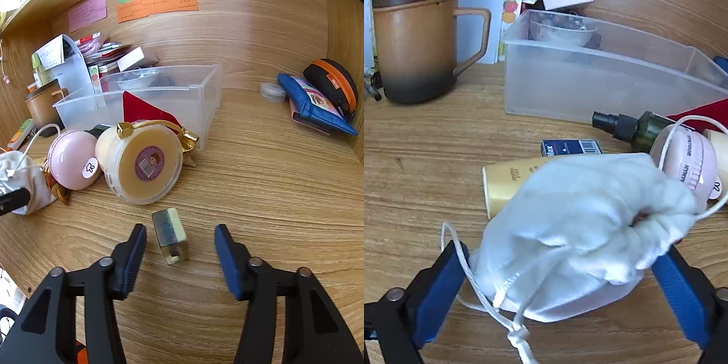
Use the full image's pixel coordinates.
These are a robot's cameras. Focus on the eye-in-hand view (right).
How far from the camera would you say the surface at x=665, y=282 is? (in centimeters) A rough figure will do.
Depth: 9 centimeters.
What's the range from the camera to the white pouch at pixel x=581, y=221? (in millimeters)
Roughly 86 millimeters.
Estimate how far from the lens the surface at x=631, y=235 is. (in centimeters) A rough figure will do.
9 centimeters from the camera.
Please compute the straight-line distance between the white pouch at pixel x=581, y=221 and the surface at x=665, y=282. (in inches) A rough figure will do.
About 2 inches, straight-line.
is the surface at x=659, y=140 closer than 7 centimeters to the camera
no
